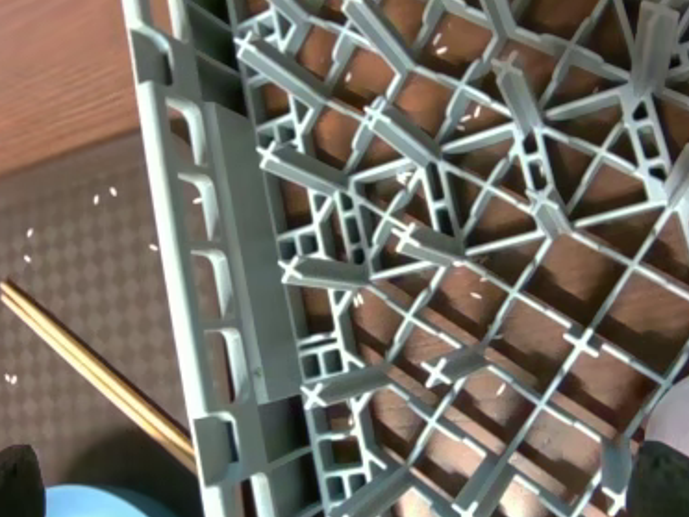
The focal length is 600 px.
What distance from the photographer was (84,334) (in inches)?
16.43

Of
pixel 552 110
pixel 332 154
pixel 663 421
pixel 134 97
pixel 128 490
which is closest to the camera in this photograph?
pixel 663 421

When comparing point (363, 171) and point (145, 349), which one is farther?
point (145, 349)

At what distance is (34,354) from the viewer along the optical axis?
43.7 centimetres

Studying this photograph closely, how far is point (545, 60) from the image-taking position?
0.298 m

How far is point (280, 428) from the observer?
1.024ft

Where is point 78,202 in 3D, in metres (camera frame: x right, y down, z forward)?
(-0.191, -0.040, 0.430)

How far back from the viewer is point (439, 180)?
12.29 inches

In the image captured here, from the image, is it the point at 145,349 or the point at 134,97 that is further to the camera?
the point at 134,97

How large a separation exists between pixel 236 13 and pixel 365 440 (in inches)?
10.33

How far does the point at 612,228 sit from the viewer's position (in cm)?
28.2

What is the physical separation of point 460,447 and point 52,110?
0.378m

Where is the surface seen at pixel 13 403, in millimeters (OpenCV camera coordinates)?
(-246, 108, 441)

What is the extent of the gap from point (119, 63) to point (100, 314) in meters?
0.178

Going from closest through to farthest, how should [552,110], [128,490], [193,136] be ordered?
[552,110]
[193,136]
[128,490]

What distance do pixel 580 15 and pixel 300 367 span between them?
22.9cm

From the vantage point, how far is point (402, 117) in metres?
0.279

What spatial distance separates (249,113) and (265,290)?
0.359 ft

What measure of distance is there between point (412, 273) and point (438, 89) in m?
0.099

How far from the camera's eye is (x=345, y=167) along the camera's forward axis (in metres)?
0.334

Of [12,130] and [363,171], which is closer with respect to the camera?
[363,171]

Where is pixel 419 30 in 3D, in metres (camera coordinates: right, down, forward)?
(0.041, -0.124, 0.330)

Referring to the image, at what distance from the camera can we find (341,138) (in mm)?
346
